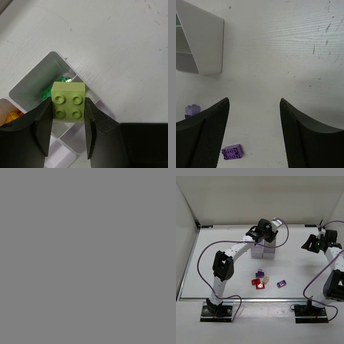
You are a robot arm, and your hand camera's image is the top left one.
What is the distance between the camera and the lime lego located at column 68, row 101? Answer: 133 mm
Along the viewing direction, how far away is point column 22, row 119? Answer: 83 mm
Is the white containers located at column 30, row 84 at a shallower depth than point column 163, row 45? Answer: Yes
does the camera sit more than 200 mm from point column 97, row 127 Answer: No
Report the depth value at point column 98, row 22. Answer: 338 mm
